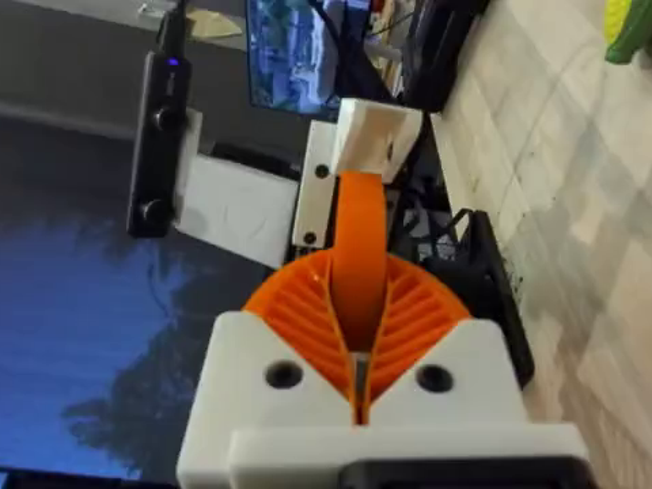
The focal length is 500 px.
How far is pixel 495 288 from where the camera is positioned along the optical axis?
1.424 ft

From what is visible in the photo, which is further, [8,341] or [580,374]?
[8,341]

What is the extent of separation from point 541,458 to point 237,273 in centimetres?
266.2

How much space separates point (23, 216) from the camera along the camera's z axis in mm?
2709

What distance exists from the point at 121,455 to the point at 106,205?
4.502 feet

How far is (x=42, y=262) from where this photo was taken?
2.56 m

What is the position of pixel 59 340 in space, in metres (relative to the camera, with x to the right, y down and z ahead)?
(-1.215, 0.437, 2.320)

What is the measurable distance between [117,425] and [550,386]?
2192 mm

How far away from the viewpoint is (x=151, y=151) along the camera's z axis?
340mm

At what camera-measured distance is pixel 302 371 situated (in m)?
0.14

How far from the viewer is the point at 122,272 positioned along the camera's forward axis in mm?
2594

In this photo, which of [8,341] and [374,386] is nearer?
[374,386]

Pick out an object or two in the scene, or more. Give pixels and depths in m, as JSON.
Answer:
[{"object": "vegetable", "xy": [629, 27], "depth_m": 0.284}, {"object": "holder", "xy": [371, 129], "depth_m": 0.239}]

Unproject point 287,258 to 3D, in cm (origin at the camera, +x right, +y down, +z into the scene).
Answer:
(-2.5, 0.9, 32.0)

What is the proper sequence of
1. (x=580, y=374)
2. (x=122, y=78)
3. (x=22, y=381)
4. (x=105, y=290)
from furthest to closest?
(x=122, y=78), (x=105, y=290), (x=22, y=381), (x=580, y=374)

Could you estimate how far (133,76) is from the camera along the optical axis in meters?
2.91

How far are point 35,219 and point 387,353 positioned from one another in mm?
2999

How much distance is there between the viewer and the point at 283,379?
0.15 m
